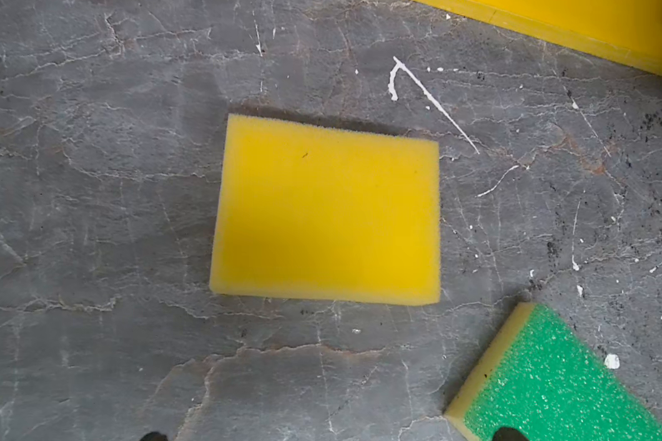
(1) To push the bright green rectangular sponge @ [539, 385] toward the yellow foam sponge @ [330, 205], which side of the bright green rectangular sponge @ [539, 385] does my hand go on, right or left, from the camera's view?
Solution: right
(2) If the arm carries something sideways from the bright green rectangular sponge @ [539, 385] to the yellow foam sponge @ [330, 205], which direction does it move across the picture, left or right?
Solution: left
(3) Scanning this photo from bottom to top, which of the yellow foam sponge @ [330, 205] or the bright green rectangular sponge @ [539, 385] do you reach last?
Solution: the yellow foam sponge
